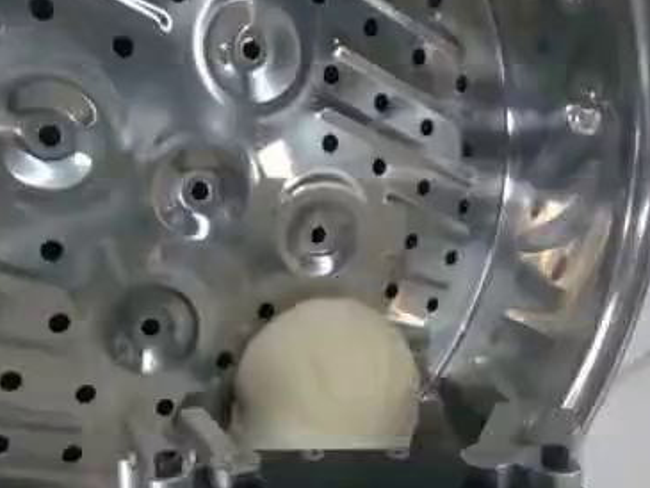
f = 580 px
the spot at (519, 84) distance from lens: 252 millimeters
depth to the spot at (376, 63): 225 millimeters
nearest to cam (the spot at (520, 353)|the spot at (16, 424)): the spot at (16, 424)
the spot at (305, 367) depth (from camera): 191 millimeters
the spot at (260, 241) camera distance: 217 millimeters
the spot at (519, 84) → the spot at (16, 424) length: 235 millimeters
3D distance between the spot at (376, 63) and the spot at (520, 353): 129 millimeters
